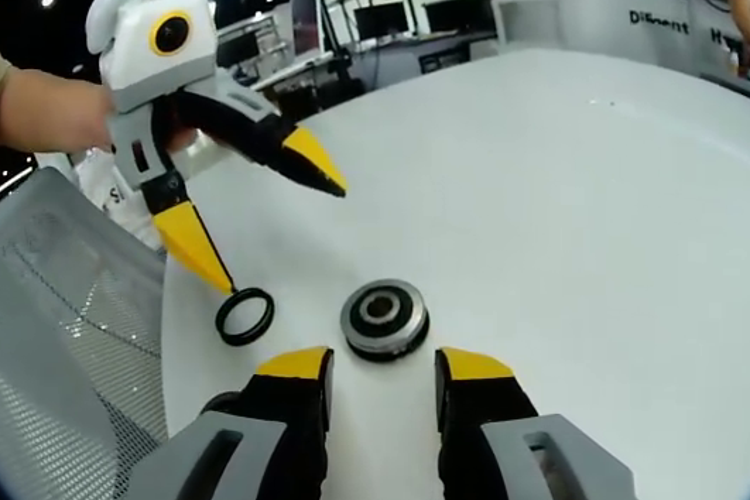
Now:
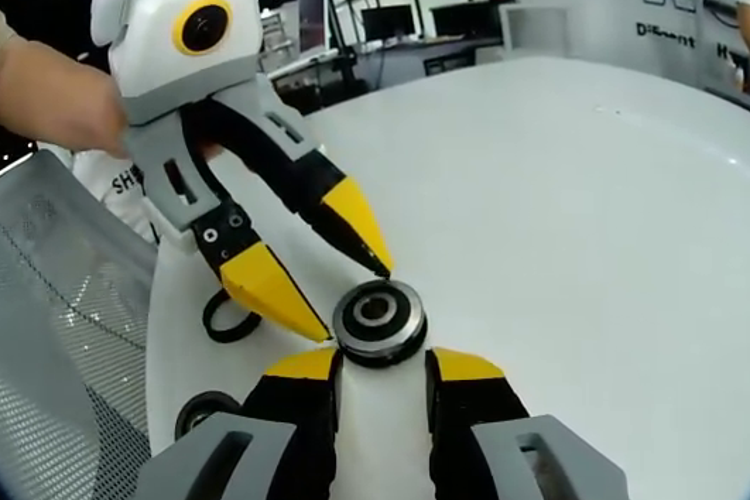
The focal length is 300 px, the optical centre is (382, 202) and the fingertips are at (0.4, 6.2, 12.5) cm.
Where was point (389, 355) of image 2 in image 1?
[393, 350]
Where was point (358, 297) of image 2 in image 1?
[363, 296]
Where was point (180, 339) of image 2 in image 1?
[193, 344]
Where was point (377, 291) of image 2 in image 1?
[382, 290]
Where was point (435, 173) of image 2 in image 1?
[433, 172]
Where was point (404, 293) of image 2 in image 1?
[407, 291]
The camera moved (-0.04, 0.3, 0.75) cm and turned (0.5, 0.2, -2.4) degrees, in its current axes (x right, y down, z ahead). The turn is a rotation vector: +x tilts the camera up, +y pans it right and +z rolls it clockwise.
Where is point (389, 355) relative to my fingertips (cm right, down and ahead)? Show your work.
Same point in image 1: (393, 350)
Lens distortion: small
With the camera's turn undone = (393, 350) rotated by (-0.5, -0.2, 2.4) degrees = (386, 354)
Disparity in x = 386 - 389 = -3 px, too small to triangulate
Depth ~ 11.7 cm
Right of the camera ~ 0.3 cm
Down from the camera ~ 6.6 cm
From the fingertips = (right, down, depth) - fingertips = (0.3, 6.6, 11.7) - (0.4, 6.2, 12.5) = (-0.1, 0.4, -0.8) cm
Between the fingers? yes
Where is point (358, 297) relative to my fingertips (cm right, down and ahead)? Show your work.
Same point in image 1: (363, 296)
Lens distortion: small
With the camera's turn undone = (363, 296) rotated by (-0.5, -0.2, 2.4) degrees = (358, 298)
Disparity in y = 298 - 297 = 1 px, too small to triangulate
Depth ~ 13.7 cm
Right of the camera ~ -1.2 cm
Down from the camera ~ 4.5 cm
From the fingertips = (right, down, depth) - fingertips = (-1.2, 4.5, 13.7) - (0.4, 6.2, 12.5) = (-1.6, -1.7, 1.2) cm
Between the fingers? maybe
